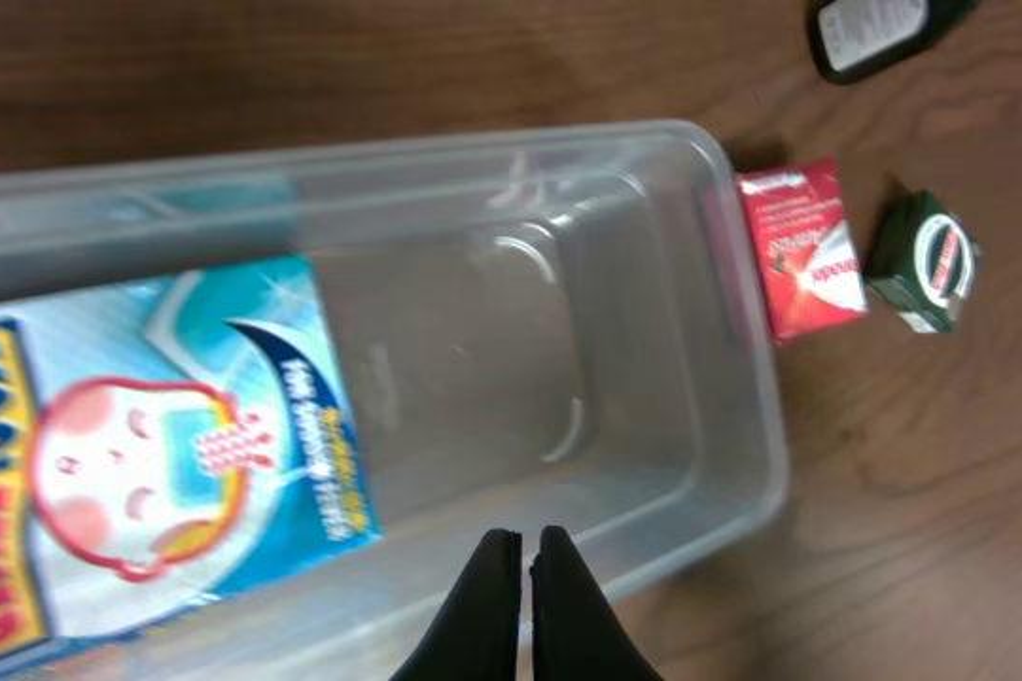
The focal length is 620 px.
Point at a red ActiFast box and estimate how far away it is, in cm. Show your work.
Location: (788, 195)
Edge pixels: (785, 169), (821, 328)
Span in the image = sqrt((821 - 785)**2 + (328 - 169)**2) = 163 px
Real span ~ 8.0 cm
Distance = focal length * real span / span in the image = 620 * 8.0 / 163 = 30.4 cm
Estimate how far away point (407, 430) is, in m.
0.249
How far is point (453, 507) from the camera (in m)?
0.256
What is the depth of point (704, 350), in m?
0.216
